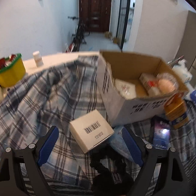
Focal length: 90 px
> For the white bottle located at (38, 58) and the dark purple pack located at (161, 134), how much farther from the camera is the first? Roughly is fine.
13cm.
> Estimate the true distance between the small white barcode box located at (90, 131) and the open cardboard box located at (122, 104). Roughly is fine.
6cm.
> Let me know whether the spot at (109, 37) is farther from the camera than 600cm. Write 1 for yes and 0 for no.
0
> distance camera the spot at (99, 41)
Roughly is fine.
242cm.
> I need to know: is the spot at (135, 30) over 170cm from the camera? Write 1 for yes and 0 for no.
0
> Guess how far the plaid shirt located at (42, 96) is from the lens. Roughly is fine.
19cm.
